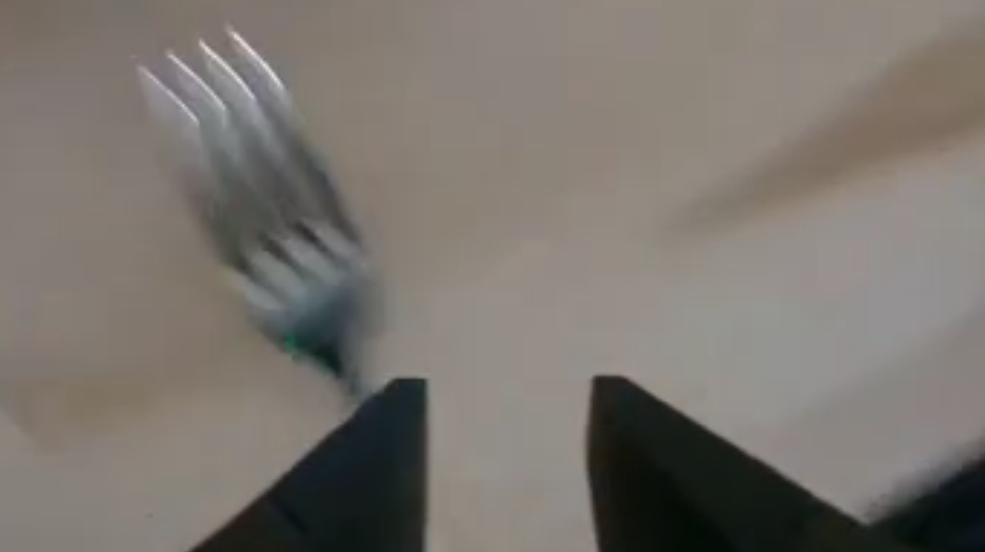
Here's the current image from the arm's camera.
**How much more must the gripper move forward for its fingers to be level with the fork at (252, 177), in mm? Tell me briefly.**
Something like 66 mm.

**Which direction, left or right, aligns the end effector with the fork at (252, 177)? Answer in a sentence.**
I'd say left.

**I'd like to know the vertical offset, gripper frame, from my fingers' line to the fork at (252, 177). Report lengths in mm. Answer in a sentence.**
Offset is 12 mm up.

